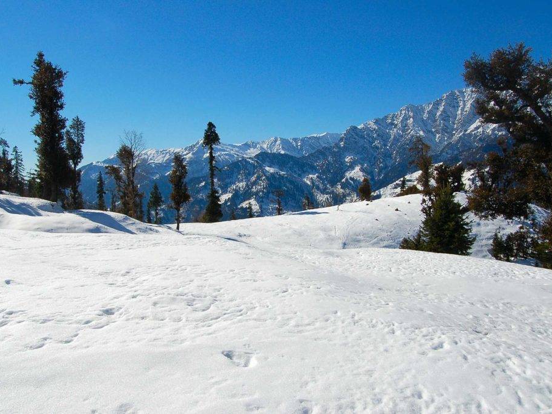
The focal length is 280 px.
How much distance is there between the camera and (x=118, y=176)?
1424 inches

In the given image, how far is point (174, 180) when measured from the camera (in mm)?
33600

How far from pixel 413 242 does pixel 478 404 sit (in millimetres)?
24204

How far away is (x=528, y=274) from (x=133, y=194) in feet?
121

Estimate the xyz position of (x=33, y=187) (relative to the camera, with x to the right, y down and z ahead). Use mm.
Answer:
(-46376, -3698, 51273)

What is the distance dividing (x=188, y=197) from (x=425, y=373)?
109 ft

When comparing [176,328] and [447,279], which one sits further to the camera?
[447,279]

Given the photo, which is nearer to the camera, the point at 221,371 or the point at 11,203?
the point at 221,371

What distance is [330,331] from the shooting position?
22.4ft

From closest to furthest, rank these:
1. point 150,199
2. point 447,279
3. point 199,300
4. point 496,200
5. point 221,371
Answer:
point 221,371 → point 199,300 → point 447,279 → point 496,200 → point 150,199

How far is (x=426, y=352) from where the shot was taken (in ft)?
21.1

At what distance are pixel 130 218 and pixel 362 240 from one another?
78.2 ft

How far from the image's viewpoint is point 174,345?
526 centimetres

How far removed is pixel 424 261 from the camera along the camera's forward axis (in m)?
17.8

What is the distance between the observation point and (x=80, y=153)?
37963mm

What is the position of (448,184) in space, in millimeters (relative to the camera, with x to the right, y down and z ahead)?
(16518, -2161, 28038)

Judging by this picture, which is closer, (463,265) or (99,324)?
(99,324)

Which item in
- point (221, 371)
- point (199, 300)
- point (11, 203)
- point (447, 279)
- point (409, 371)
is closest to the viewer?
point (221, 371)

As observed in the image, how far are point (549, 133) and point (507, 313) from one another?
16.8 m

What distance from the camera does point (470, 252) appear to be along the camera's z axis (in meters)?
27.1

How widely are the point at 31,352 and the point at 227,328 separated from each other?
3.53 meters

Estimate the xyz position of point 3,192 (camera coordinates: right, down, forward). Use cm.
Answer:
(-2389, -122, 2344)

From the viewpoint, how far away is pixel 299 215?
127 ft
